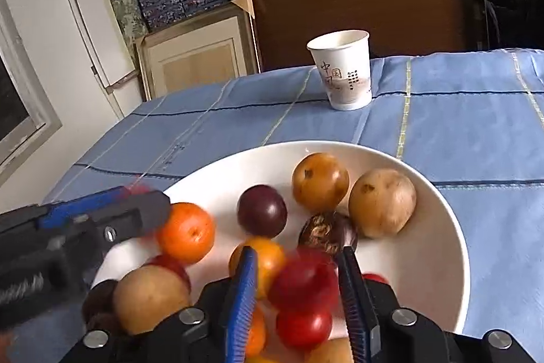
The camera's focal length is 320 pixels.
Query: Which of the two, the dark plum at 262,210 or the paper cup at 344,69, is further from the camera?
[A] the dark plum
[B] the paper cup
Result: B
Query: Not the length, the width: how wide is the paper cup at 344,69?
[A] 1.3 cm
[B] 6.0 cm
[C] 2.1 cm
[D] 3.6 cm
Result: B
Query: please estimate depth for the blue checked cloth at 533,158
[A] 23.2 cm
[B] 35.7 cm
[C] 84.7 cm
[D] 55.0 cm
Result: A
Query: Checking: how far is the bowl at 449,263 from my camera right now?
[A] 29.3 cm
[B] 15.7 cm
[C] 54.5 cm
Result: B
